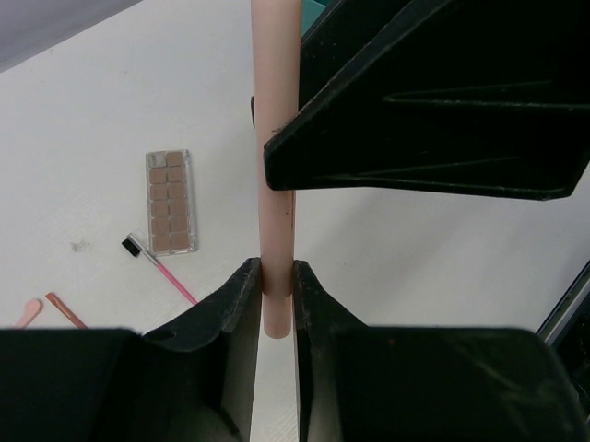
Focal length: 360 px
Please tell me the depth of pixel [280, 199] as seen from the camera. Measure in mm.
Close to 114 millimeters.
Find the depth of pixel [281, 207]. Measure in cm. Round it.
It's roughly 12 centimeters from the lens.
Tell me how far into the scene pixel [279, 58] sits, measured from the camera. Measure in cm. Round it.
Looks like 9 centimeters.
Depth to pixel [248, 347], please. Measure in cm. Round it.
11 centimeters, roughly.
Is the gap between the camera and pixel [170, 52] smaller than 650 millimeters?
Yes
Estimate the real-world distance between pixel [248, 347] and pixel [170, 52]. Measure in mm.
It's about 502 millimeters.
